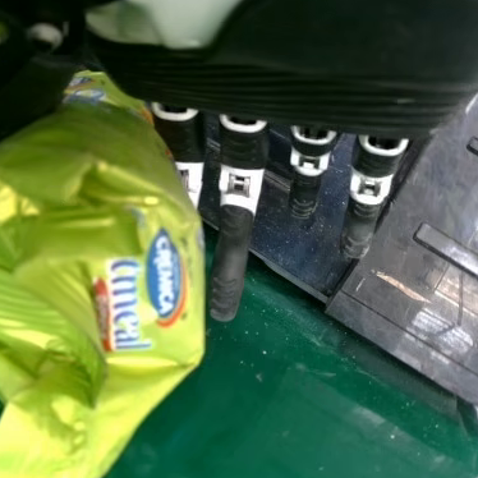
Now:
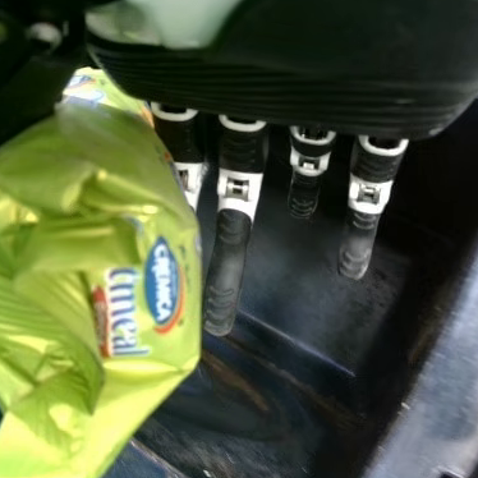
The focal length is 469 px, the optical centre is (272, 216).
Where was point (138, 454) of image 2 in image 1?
hidden
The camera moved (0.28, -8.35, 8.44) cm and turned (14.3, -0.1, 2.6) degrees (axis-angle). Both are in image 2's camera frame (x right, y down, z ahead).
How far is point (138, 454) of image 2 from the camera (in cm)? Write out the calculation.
In image 1: hidden, so can't triangulate
Depth ≈ 17.7 cm
